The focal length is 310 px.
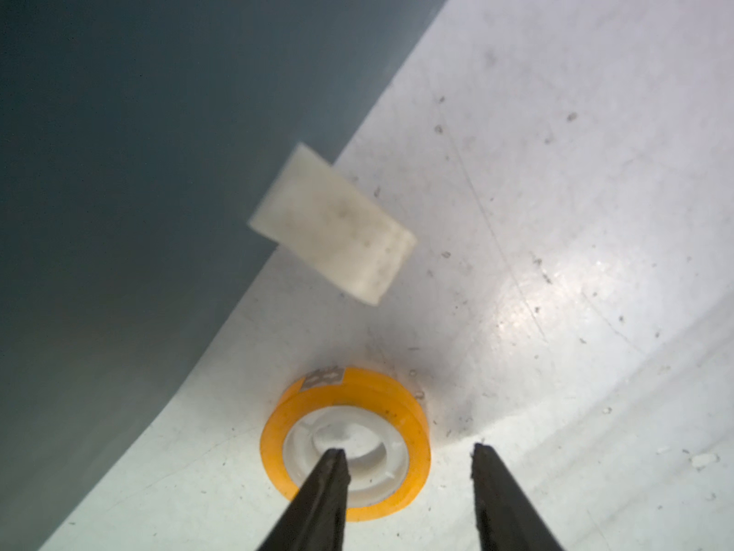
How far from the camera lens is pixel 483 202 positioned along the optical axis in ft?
0.228

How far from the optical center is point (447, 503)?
0.108 metres

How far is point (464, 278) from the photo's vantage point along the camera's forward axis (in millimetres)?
77

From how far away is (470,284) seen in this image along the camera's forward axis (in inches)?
3.03

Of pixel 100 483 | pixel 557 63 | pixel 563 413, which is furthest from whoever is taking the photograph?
pixel 100 483

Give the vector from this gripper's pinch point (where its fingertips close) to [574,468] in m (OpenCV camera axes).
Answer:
(0.060, 0.010, 0.002)

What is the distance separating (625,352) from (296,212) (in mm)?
95

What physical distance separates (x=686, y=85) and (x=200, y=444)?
157mm

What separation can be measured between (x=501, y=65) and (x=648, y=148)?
0.121 ft

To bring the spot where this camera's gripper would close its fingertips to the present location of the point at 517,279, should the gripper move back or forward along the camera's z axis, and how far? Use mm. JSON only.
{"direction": "back", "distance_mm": 19}

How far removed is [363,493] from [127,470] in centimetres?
8.3

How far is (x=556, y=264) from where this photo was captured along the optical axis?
73 millimetres

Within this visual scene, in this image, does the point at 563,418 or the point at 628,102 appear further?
the point at 563,418

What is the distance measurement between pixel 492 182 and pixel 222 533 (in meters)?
0.152

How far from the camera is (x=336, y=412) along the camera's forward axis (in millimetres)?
86

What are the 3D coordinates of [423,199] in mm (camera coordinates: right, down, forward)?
(14, -17, 71)

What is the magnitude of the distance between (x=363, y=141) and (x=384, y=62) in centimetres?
1.4

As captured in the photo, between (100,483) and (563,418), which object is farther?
(100,483)

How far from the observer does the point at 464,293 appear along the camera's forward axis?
0.256 feet

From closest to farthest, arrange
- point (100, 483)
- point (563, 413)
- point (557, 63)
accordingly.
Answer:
point (557, 63) → point (563, 413) → point (100, 483)

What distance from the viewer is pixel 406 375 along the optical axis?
0.089m

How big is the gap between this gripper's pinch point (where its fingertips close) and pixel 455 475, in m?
0.026

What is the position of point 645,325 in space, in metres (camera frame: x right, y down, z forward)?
(0.075, 0.013, 0.076)

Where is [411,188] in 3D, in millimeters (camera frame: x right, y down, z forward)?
(11, -19, 70)

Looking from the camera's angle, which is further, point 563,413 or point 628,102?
point 563,413

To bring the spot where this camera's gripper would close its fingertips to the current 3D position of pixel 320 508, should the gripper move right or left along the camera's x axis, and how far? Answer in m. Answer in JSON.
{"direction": "left", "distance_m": 0.020}

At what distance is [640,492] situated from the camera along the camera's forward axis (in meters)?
0.098
